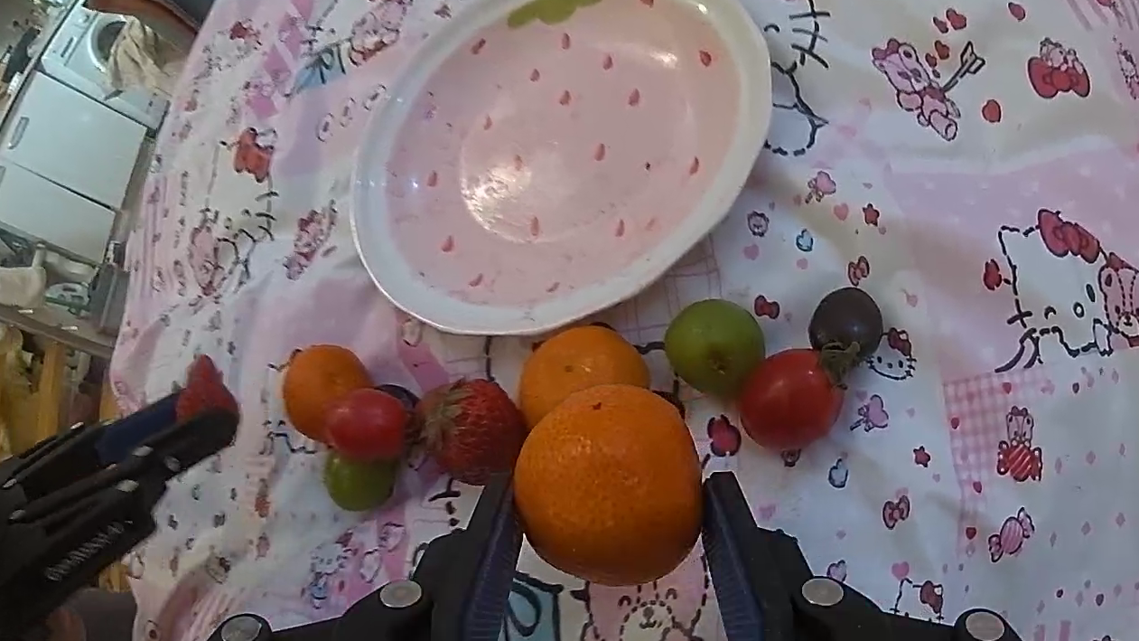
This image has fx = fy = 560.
Width of the orange at (604, 483) please. [mm] My estimate is 37 mm.
Say which is nearer to the lens: the strawberry plate at (747, 43) or the orange at (604, 483). The orange, it seems.
